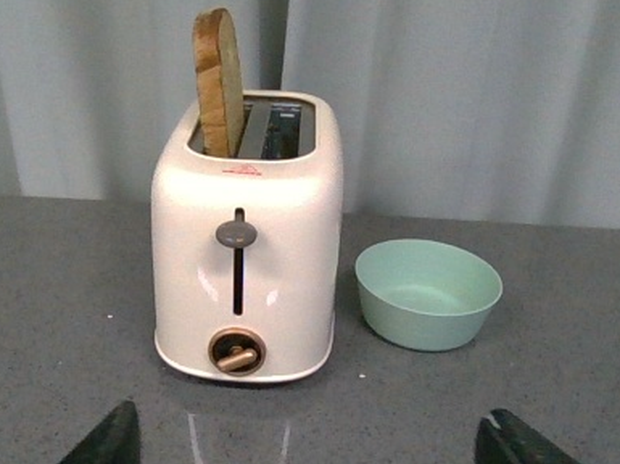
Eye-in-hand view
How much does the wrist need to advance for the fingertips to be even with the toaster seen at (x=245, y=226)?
26.4 cm from the fingertips.
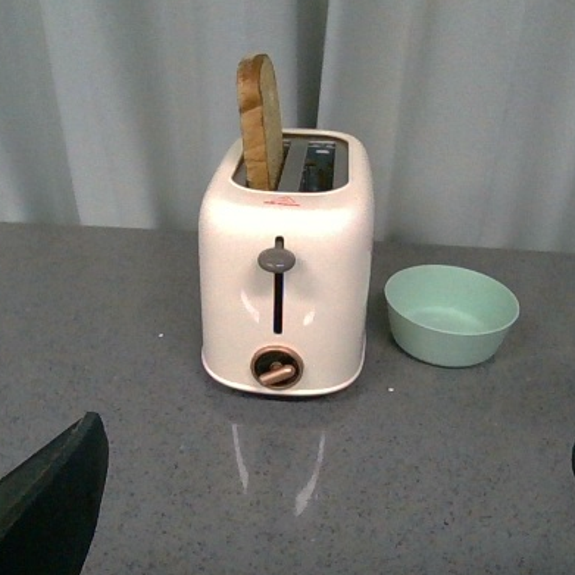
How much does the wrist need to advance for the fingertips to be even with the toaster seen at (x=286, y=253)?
26.5 cm from the fingertips.
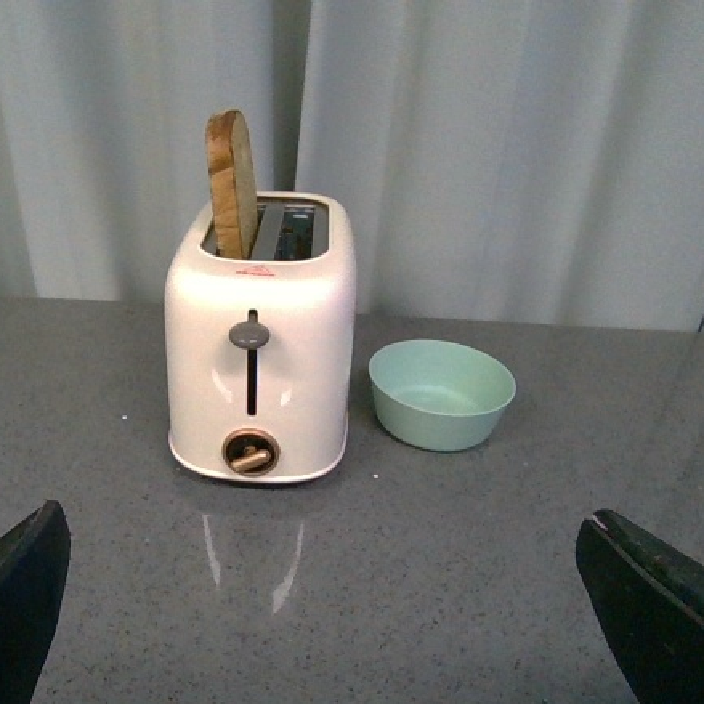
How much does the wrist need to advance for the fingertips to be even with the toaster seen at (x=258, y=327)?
26.4 cm from the fingertips.
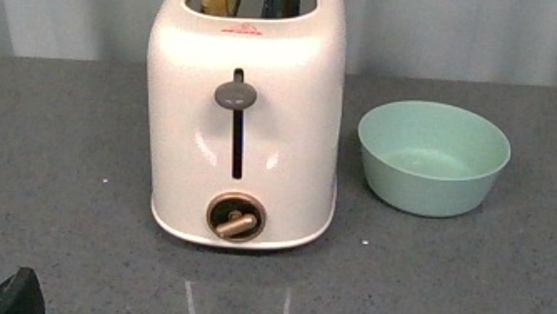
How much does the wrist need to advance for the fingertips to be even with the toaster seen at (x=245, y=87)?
26.7 cm from the fingertips.
